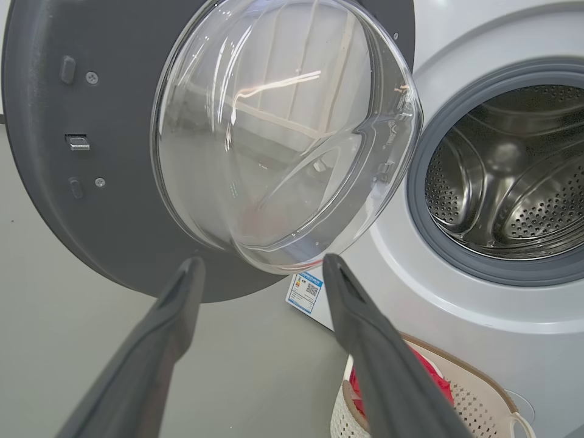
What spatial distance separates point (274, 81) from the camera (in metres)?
0.21

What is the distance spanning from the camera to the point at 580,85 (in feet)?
1.15

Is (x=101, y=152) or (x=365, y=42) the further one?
(x=365, y=42)

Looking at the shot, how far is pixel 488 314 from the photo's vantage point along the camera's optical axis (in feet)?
1.66

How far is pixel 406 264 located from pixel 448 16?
14.91 inches

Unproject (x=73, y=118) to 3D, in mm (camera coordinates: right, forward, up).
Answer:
(-124, 157, 57)

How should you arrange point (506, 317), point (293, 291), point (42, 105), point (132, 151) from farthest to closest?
point (293, 291) > point (506, 317) > point (132, 151) > point (42, 105)

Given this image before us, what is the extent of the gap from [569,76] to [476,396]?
50.7 cm

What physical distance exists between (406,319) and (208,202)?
0.48 metres

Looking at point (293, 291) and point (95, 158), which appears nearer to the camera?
point (95, 158)

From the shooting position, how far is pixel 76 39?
0.466ft

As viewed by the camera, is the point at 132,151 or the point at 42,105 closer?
the point at 42,105

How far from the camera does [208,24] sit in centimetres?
18.1

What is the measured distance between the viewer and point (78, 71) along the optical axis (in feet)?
0.49

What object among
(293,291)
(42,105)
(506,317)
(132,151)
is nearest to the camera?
(42,105)

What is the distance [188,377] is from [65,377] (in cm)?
18.9

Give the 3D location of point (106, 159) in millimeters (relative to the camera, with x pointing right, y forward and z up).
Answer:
(-119, 181, 38)

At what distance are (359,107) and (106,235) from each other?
238mm

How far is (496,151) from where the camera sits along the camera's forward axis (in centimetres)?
65.9

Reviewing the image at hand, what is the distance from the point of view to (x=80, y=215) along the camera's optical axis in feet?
0.61

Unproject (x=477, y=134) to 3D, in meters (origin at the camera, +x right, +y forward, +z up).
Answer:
(0.408, 0.668, 0.186)

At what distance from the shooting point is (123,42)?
15.7cm

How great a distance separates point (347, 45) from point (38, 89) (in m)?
0.21
